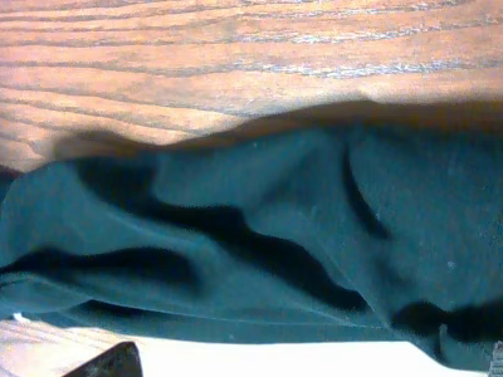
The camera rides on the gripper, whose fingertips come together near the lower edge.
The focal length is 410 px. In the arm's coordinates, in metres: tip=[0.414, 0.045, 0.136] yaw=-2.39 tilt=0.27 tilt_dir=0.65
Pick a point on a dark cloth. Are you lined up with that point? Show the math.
Dark cloth: at (357, 233)
Spot straight below the gripper: (379, 205)
Error right in the image ≈ -0.009 m
Error up in the image ≈ -0.012 m
Image right, in the arm's axes = (cos(yaw), sin(yaw)) = (cos(-2.39), sin(-2.39)) = (-0.731, -0.683)
Image up, in the arm's axes = (-sin(yaw), cos(yaw)) = (0.683, -0.731)
Move = error right * image right + error up * image up = -0.009 * (-0.731, -0.683) + (-0.012) * (0.683, -0.731) = (-0.002, 0.015) m
New position = tip + move = (0.414, 0.045) + (-0.002, 0.015) = (0.412, 0.060) m
Length of the move = sqrt((-0.002)^2 + 0.015^2) = 0.015 m
Lined up (within 0.02 m)? 0.015 < 0.02, so yes
